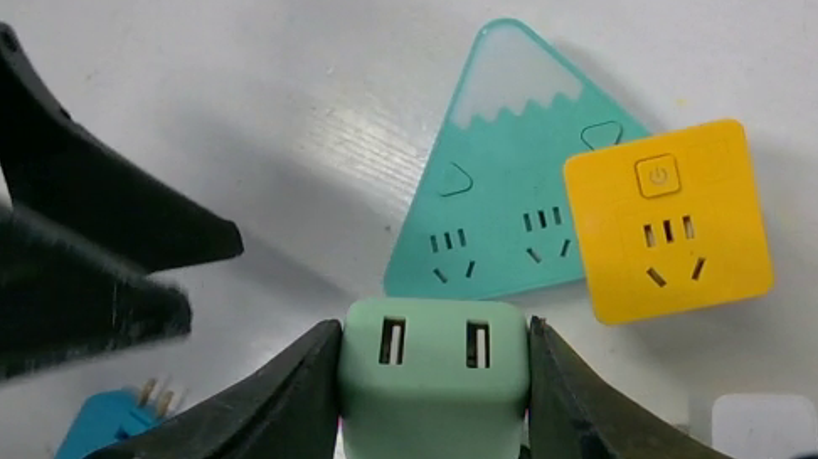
The distance from the fingertips to the yellow cube socket block near column 667, row 214 is 104 millimeters.
Measured along the approach axis, the fingertips are short of the teal plastic power strip near column 487, row 231 by 110 millimeters.
The separation between the fingertips and the sage-green square plastic plug near column 435, row 370 measures 16 millimeters.
Relative to the end effector, the teal plastic power strip near column 487, row 231 falls on the right.
